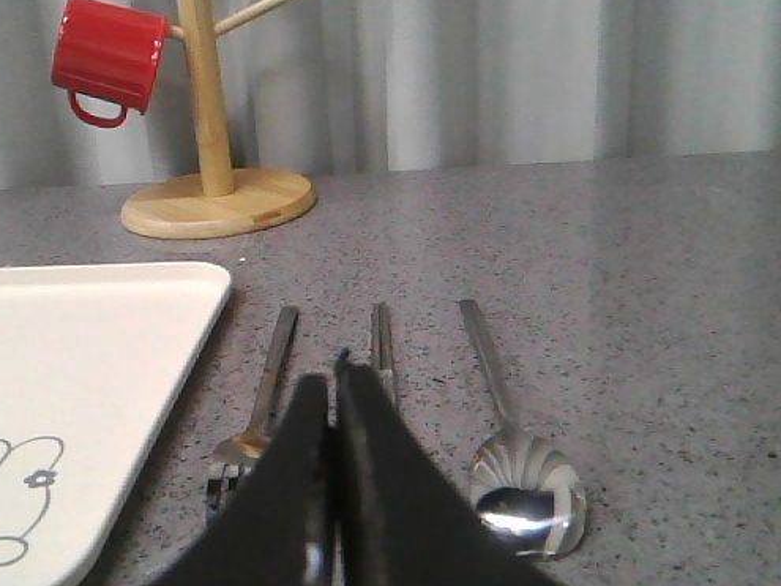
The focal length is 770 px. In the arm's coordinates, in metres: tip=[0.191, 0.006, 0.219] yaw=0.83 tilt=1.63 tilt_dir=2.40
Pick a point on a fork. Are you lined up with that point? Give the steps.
Fork: pixel (235, 455)
Spot straight below the gripper: below the image
Offset right in the image ≈ -0.044 m
Offset up in the image ≈ 0.134 m
Image right, in the arm's axes = (cos(yaw), sin(yaw)) = (cos(0.83), sin(0.83)) = (0.675, 0.738)
Image up, in the arm's axes = (-sin(yaw), cos(yaw)) = (-0.738, 0.675)
Move = offset right × image right + offset up × image up = -0.044 × (0.675, 0.738) + 0.134 × (-0.738, 0.675) = (-0.129, 0.058) m
Goal = tip + move = (0.191, 0.006) + (-0.129, 0.058) = (0.062, 0.064) m
Length of the move = √((-0.129)² + 0.058²) = 0.141 m
Lined up (within 0.02 m)? 0.141 ≥ 0.02, so no
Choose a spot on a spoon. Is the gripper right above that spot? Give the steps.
Spoon: pixel (526, 490)
Spot straight below the gripper: below the image
Offset right in the image ≈ 0.052 m
Offset up in the image ≈ 0.114 m
Image right, in the arm's axes = (cos(yaw), sin(yaw)) = (cos(0.83), sin(0.83)) = (0.675, 0.738)
Image up, in the arm's axes = (-sin(yaw), cos(yaw)) = (-0.738, 0.675)
Move = offset right × image right + offset up × image up = 0.052 × (0.675, 0.738) + 0.114 × (-0.738, 0.675) = (-0.049, 0.115) m
Goal = tip + move = (0.191, 0.006) + (-0.049, 0.115) = (0.142, 0.121) m
Length of the move = √((-0.049)² + 0.115²) = 0.125 m
Lined up (within 0.02 m)? 0.125 ≥ 0.02, so no
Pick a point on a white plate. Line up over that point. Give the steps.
White plate: pixel (0, 400)
Spot straight below the gripper: below the image
Offset right in the image ≈ -0.160 m
Offset up in the image ≈ 0.206 m
Image right, in the arm's axes = (cos(yaw), sin(yaw)) = (cos(0.83), sin(0.83)) = (0.675, 0.738)
Image up, in the arm's axes = (-sin(yaw), cos(yaw)) = (-0.738, 0.675)
Move = offset right × image right + offset up × image up = -0.160 × (0.675, 0.738) + 0.206 × (-0.738, 0.675) = (-0.260, 0.021) m
Goal = tip + move = (0.191, 0.006) + (-0.260, 0.021) = (-0.069, 0.027) m
Length of the move = √((-0.260)² + 0.021²) = 0.261 m
Lined up to begin with (within 0.02 m)? 0.261 ≥ 0.02, so no
